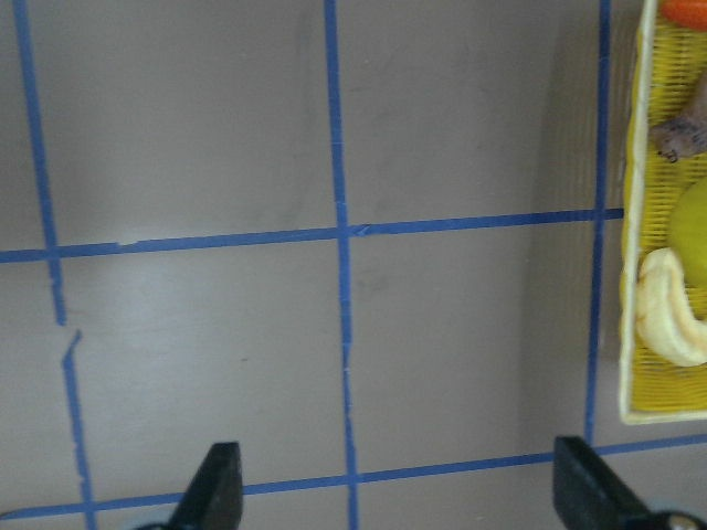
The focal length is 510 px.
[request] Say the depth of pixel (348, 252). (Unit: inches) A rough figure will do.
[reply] ~18 inches
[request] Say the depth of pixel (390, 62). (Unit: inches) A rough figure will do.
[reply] ~17 inches
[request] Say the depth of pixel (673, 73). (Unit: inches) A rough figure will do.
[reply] ~18 inches
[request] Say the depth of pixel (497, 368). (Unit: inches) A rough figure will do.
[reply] ~19 inches
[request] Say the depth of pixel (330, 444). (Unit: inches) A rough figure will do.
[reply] ~19 inches
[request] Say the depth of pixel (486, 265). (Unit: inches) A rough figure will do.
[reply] ~18 inches
